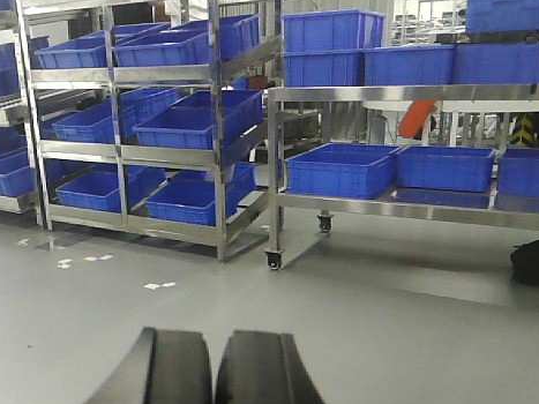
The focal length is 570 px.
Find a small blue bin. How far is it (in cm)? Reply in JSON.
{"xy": [329, 30], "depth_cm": 230.3}
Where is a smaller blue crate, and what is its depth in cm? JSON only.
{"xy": [457, 169], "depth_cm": 251.7}
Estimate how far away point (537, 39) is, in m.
2.118
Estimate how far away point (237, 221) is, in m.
2.831
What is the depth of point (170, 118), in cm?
300.5
